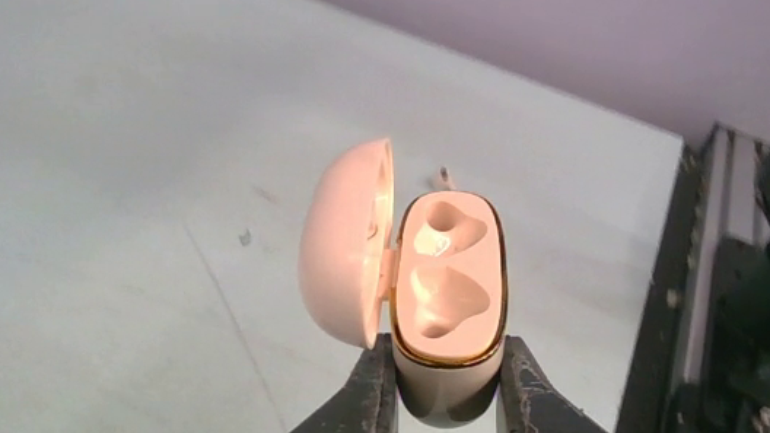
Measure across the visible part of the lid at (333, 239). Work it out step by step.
True size ≈ 1.6 cm
Opposite edges: (302, 236), (386, 244)
Size in pixels = sqrt((386 - 302)^2 + (244 - 236)^2) = 84 px
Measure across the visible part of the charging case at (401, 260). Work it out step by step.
True size ≈ 4.8 cm
Opposite edges: (318, 182), (501, 356)
Size in pixels = sqrt((501 - 318)^2 + (356 - 182)^2) = 253 px
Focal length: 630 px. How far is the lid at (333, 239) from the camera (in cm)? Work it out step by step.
Depth = focal length * true size / size in pixels = 630 * 1.6 / 84 = 12.0 cm
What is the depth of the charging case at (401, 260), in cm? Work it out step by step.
Depth = focal length * true size / size in pixels = 630 * 4.8 / 253 = 12.0 cm
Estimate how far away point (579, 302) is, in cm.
41.8
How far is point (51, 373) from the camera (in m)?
0.297
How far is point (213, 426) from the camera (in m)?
0.296
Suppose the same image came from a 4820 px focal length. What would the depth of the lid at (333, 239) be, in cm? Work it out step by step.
Depth = focal length * true size / size in pixels = 4820 * 1.6 / 84 = 91.8 cm
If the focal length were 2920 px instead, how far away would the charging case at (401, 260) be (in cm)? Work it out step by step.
Depth = focal length * true size / size in pixels = 2920 * 4.8 / 253 = 55.4 cm
